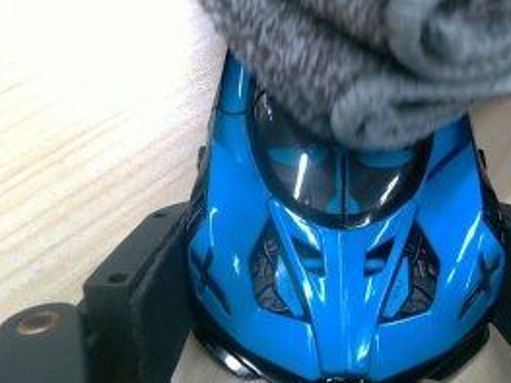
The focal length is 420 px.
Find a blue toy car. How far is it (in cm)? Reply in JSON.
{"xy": [346, 259], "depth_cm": 7.7}
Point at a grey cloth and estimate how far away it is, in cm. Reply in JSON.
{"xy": [377, 47], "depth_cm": 7.9}
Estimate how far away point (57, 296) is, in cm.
10.8
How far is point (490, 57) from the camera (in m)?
0.083
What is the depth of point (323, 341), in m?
0.074
